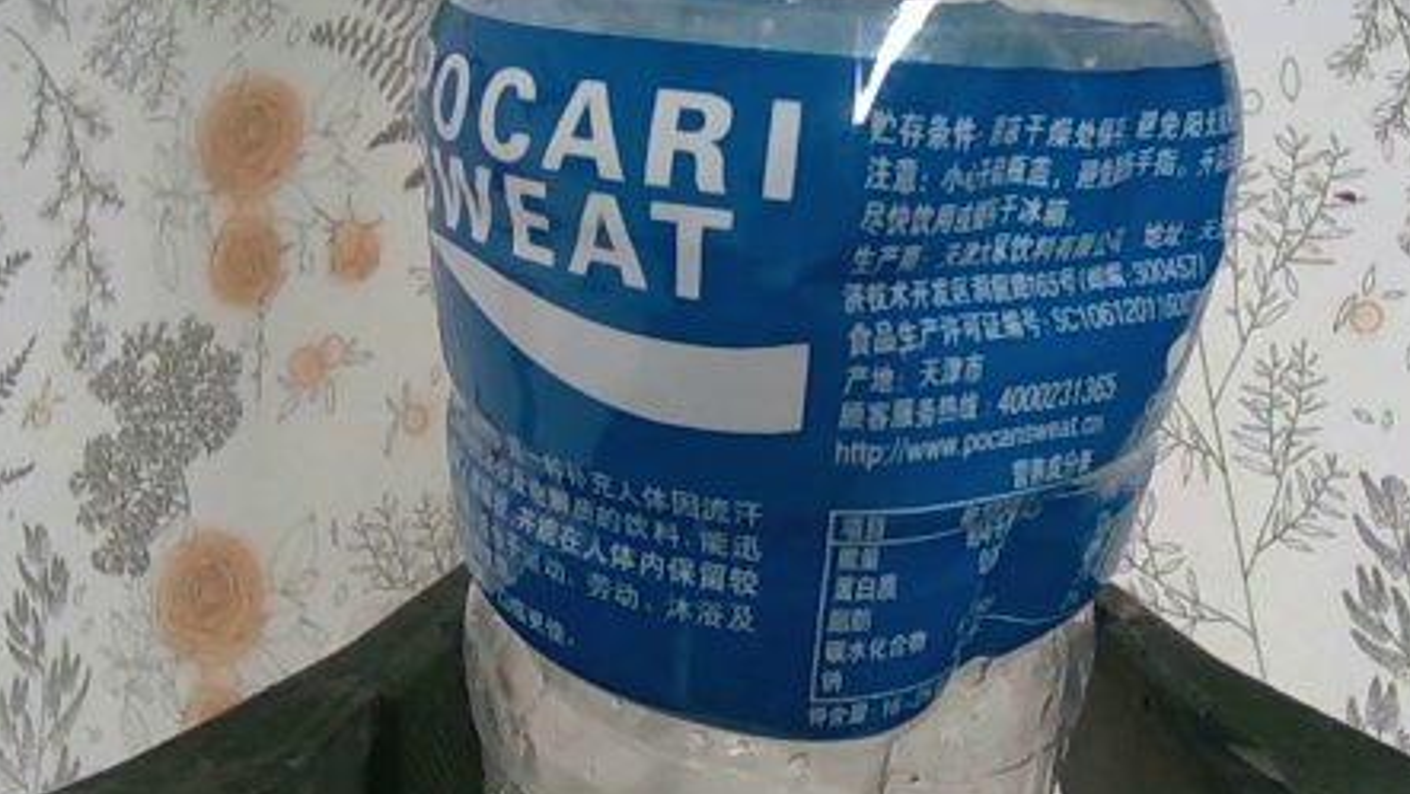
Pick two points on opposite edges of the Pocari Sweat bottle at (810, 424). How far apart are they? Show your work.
Actual span: about 5.1 cm
Endpoints: (454, 424), (1153, 424)
Span in pixels = 1153 - 454 = 699 px
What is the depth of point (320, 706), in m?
0.098
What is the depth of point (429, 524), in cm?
36.9
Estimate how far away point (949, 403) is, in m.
0.078
